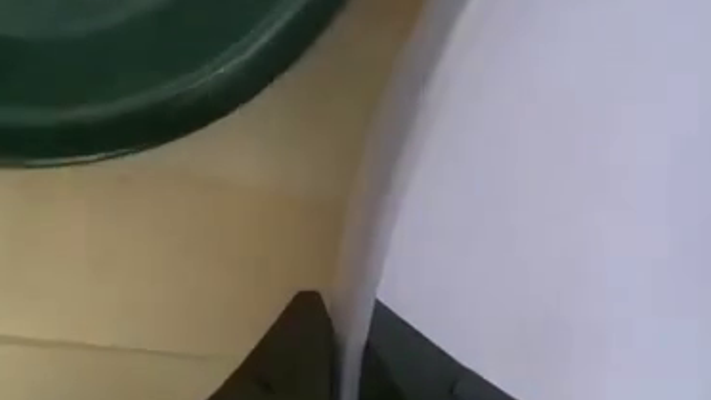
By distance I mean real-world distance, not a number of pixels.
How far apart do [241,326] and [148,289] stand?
0.025m

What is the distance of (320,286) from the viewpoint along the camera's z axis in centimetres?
15.5

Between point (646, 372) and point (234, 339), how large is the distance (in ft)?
0.372

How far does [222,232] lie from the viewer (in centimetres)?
14.0

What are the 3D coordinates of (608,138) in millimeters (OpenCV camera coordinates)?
(56, -14, 150)

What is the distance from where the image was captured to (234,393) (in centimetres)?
6.6

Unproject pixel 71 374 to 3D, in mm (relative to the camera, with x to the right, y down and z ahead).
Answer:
(-65, 40, 134)

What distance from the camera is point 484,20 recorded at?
12.3 centimetres

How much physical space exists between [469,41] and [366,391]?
0.071 metres

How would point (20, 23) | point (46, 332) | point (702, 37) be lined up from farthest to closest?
point (702, 37), point (46, 332), point (20, 23)

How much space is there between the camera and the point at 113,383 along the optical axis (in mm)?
139

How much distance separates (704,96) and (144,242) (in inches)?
5.29

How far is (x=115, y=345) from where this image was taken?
137 mm

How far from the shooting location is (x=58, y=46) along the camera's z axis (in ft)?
0.358

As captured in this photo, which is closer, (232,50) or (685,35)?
(232,50)

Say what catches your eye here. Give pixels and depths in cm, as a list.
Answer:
- lavender plate [652,167]: 15.9 cm

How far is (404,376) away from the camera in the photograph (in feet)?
0.243

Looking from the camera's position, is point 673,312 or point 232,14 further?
point 673,312
